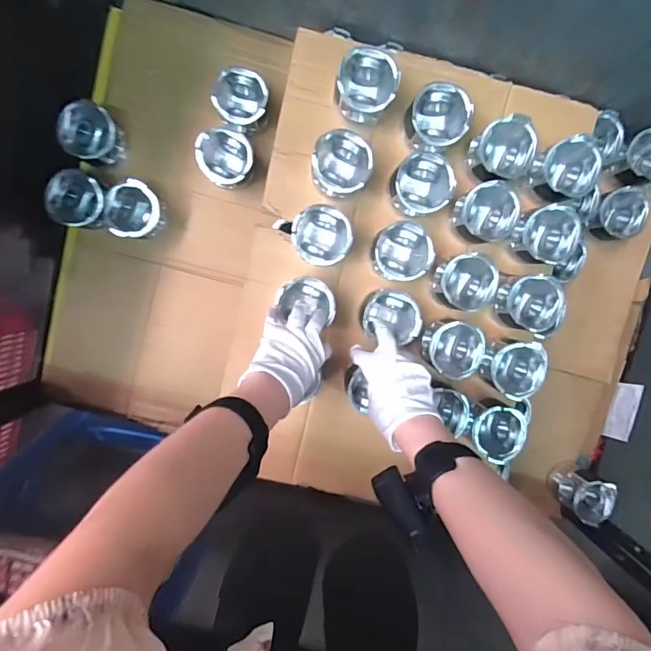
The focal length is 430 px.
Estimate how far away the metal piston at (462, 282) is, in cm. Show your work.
Edge pixels: (433, 281), (499, 281)
Actual size ≈ 9.9 cm
Apparent size = 499 - 433 = 66 px
Depth = focal length × actual size / apparent size = 430 × 9.9 / 66 = 64.5 cm
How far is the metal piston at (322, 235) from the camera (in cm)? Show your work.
Edge pixels: (290, 235), (353, 235)
Actual size ≈ 9.1 cm
Apparent size = 353 - 290 = 63 px
Depth = focal length × actual size / apparent size = 430 × 9.1 / 63 = 62.1 cm
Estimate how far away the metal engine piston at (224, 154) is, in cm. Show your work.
Edge pixels: (225, 127), (225, 189)
Actual size ≈ 9.9 cm
Apparent size = 189 - 127 = 62 px
Depth = focal length × actual size / apparent size = 430 × 9.9 / 62 = 68.7 cm
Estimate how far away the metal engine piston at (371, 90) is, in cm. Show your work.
Edge pixels: (367, 46), (367, 125)
Actual size ≈ 11.0 cm
Apparent size = 125 - 46 = 79 px
Depth = focal length × actual size / apparent size = 430 × 11.0 / 79 = 59.9 cm
